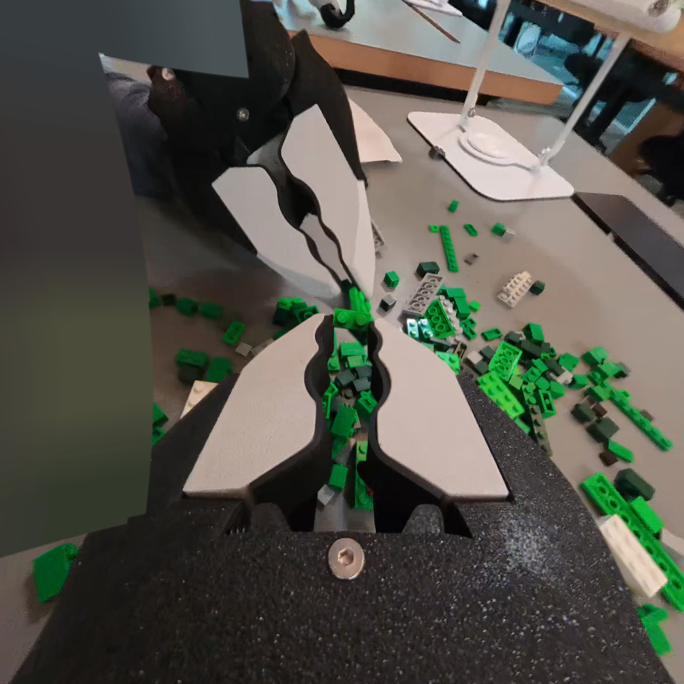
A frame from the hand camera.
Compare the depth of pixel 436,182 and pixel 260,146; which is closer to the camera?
Pixel 260,146
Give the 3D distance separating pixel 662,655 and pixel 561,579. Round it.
7 inches
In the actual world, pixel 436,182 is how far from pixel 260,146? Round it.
10 inches
